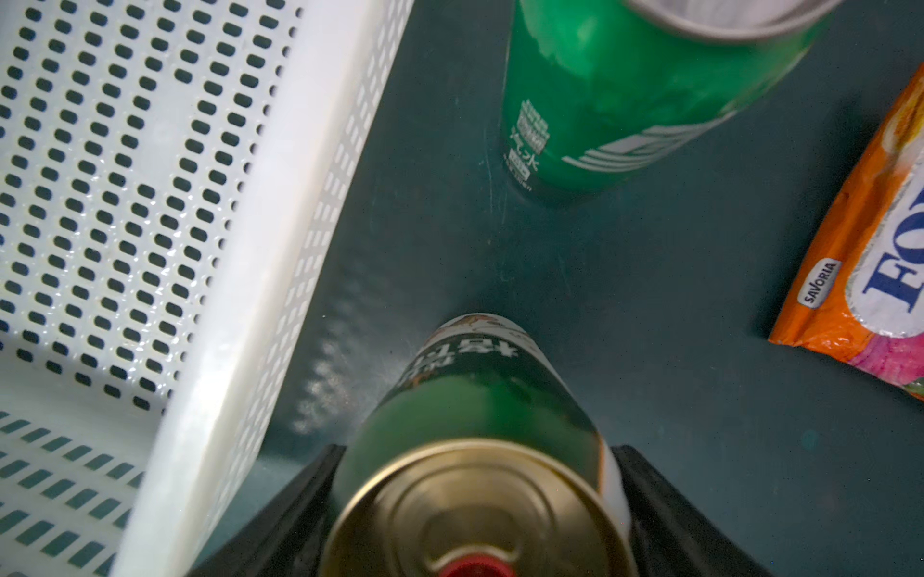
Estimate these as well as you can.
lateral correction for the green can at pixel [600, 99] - Right
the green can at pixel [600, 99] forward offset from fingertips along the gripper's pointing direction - 0.020 meters
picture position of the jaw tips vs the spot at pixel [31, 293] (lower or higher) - Lower
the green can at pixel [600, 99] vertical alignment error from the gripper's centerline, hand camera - 0.090 meters up
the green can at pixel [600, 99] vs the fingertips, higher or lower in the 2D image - Higher
